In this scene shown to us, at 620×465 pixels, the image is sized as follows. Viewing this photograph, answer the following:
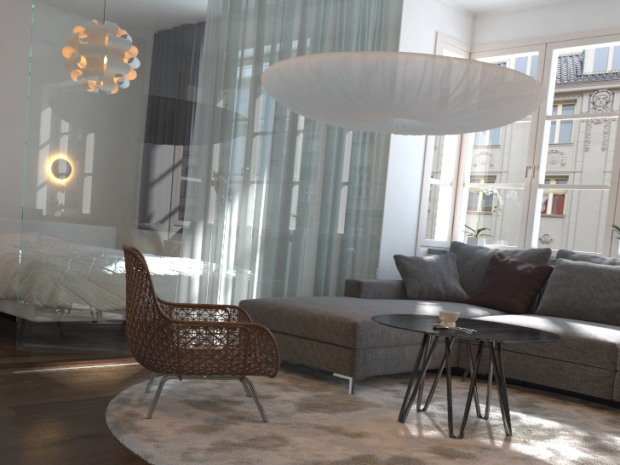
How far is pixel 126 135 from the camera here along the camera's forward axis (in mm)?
4214

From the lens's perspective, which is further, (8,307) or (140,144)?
(8,307)

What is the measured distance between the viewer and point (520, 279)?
5134 millimetres

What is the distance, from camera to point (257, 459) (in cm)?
265

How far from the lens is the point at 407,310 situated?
447cm

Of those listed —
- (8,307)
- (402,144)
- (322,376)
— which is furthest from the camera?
(402,144)

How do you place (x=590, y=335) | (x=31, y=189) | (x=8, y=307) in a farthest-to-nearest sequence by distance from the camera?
(x=8, y=307), (x=590, y=335), (x=31, y=189)

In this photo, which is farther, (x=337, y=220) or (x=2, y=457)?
(x=337, y=220)

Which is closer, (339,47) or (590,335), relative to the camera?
(590,335)

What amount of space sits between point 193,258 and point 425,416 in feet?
5.83

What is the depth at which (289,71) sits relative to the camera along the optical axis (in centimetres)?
364

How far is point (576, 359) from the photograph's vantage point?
4094 millimetres

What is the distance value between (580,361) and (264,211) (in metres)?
2.16

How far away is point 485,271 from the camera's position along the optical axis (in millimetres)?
5465

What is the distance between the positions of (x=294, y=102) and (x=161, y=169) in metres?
0.96

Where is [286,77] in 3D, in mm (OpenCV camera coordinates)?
(-113, -735, 3686)

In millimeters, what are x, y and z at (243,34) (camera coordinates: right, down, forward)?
(-414, -1214, 4772)

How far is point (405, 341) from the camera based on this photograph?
4244 mm

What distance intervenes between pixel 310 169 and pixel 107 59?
1650 millimetres

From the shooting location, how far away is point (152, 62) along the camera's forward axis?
4.32m

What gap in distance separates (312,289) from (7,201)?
343 cm

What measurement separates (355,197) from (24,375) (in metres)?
2.75

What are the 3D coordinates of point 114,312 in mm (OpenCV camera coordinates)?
(-1102, 453, 4205)
